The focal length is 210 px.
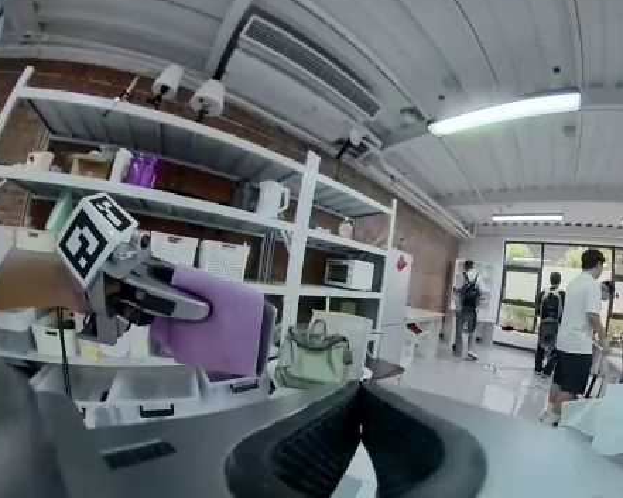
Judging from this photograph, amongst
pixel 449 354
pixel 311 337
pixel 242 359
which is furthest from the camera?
pixel 449 354

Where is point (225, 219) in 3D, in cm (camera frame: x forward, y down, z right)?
(139.9, -19.5, -55.7)

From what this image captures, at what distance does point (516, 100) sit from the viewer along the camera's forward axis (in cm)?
88.8

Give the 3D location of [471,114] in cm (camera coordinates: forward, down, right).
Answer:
(119.4, -106.5, 110.9)

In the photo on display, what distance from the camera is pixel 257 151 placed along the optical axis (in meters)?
1.307

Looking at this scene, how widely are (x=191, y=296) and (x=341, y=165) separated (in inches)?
99.98

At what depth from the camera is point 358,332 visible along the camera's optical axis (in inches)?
52.45

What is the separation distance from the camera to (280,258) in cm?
208.9

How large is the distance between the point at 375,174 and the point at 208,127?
1.919 meters

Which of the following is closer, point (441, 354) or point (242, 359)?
point (242, 359)

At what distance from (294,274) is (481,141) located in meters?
2.478

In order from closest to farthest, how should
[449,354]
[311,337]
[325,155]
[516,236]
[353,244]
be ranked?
[311,337] < [353,244] < [325,155] < [449,354] < [516,236]

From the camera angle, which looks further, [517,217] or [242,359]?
[517,217]

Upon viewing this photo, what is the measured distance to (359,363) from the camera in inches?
47.79

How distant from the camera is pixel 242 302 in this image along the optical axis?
26.8cm

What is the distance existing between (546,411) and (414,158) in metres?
3.443

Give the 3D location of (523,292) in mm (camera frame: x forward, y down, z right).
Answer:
(3208, 868, 4670)

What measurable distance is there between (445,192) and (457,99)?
2.118 metres

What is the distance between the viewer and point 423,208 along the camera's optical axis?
3.179 metres

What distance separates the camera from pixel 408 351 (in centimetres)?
241.8

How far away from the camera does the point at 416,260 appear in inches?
132.91

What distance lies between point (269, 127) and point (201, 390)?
219.3 centimetres
